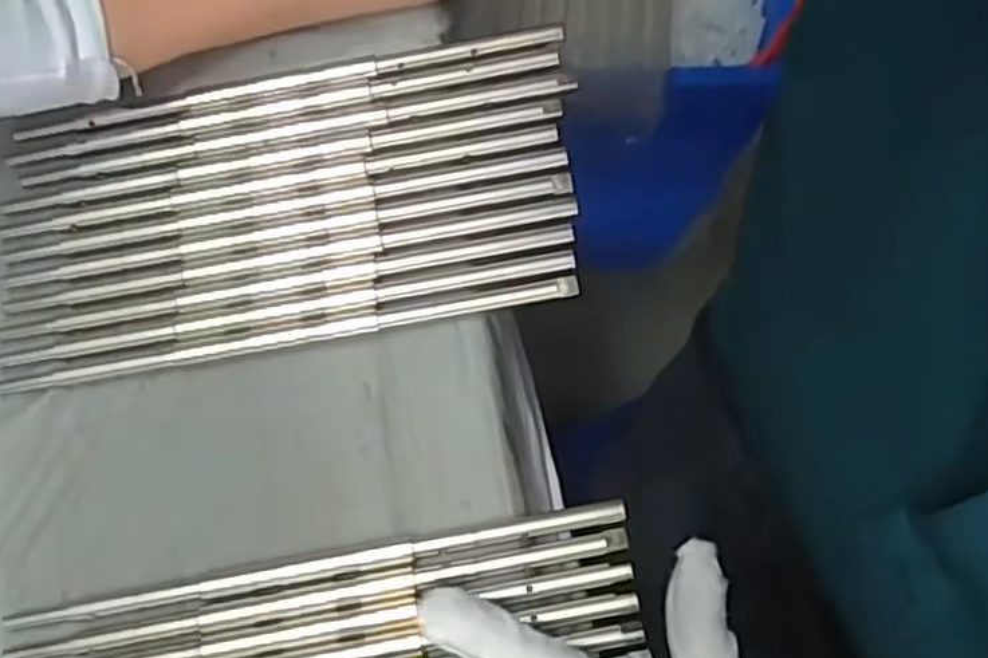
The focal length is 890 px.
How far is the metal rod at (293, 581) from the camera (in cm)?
30.3
